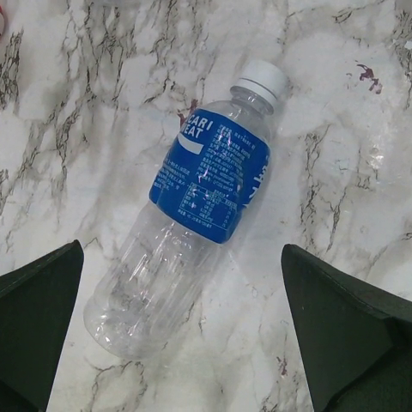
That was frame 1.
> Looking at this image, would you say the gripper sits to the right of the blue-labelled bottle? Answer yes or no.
No
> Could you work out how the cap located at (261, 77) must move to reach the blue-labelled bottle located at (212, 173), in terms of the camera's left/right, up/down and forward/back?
3.1 cm left / 6.2 cm down / 1.2 cm back
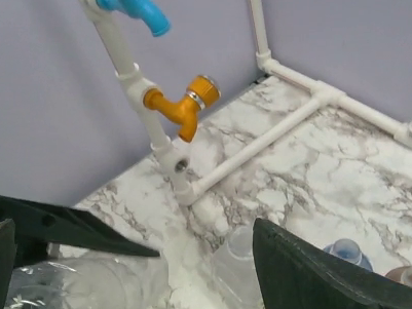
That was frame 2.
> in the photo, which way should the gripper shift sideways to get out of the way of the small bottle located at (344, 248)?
Left
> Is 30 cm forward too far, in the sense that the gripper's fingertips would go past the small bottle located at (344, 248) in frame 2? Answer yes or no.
Yes
